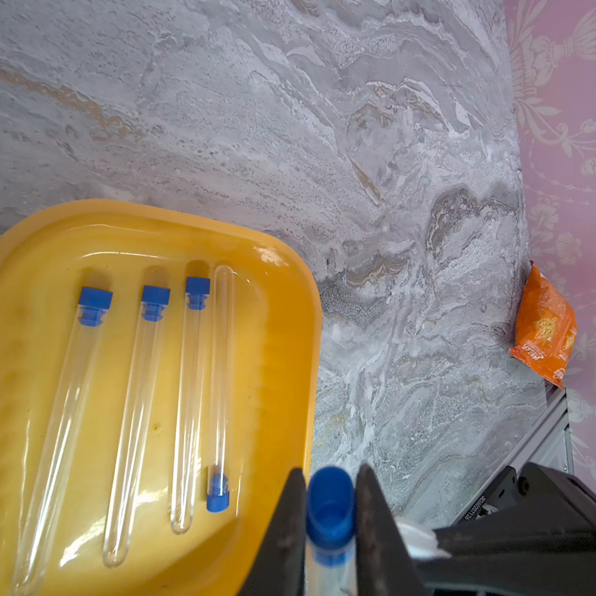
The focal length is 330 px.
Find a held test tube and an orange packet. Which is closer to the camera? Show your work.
Held test tube: pixel (330, 509), depth ≈ 8.6 cm
Orange packet: pixel (543, 331), depth ≈ 46.8 cm
Compare the depths: 8.6 < 46.8
Closer: held test tube
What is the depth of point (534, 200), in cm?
57.4
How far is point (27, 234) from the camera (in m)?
0.135
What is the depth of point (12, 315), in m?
0.162
